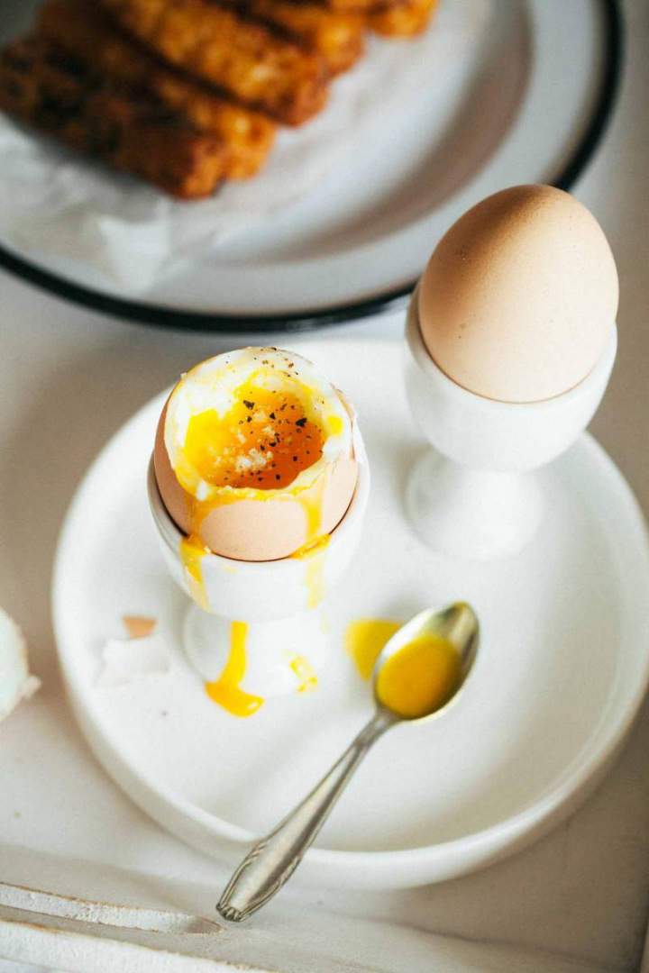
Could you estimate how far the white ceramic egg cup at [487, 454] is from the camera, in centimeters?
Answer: 35.9 centimeters.
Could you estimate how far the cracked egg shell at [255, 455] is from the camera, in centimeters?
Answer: 32.8 centimeters.
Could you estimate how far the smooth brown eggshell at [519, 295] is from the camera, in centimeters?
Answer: 33.1 centimeters.
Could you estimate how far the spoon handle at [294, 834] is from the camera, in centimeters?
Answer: 34.0 centimeters.
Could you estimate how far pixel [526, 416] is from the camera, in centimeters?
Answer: 34.3 centimeters.
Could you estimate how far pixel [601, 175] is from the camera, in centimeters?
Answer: 49.1 centimeters.
